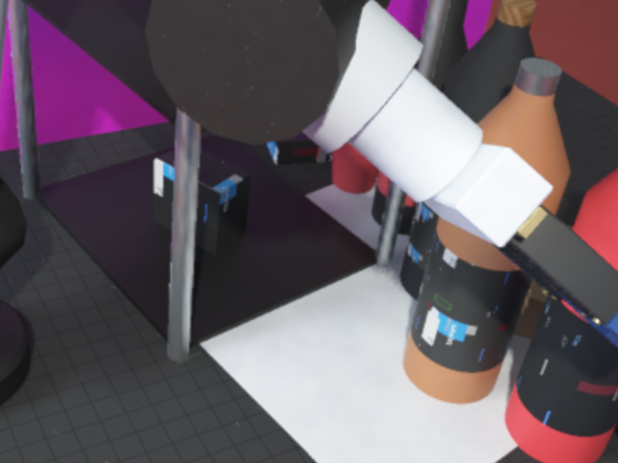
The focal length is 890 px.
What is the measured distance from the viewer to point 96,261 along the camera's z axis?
893mm

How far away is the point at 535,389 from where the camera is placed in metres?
0.738

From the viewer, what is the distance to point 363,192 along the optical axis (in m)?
1.059

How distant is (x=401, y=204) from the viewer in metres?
0.905

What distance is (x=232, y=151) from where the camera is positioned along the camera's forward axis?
108.9 cm

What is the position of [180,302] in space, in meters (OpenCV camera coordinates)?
(-0.111, 0.061, 0.760)

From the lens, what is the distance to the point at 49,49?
1.159 meters

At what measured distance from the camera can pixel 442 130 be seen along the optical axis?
471mm

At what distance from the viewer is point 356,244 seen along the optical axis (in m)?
0.967

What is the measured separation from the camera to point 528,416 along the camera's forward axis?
0.752m

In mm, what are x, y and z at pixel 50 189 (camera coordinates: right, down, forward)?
(-287, -47, 979)

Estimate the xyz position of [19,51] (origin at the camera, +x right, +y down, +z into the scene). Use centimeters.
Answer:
(-28.6, -17.8, 86.6)
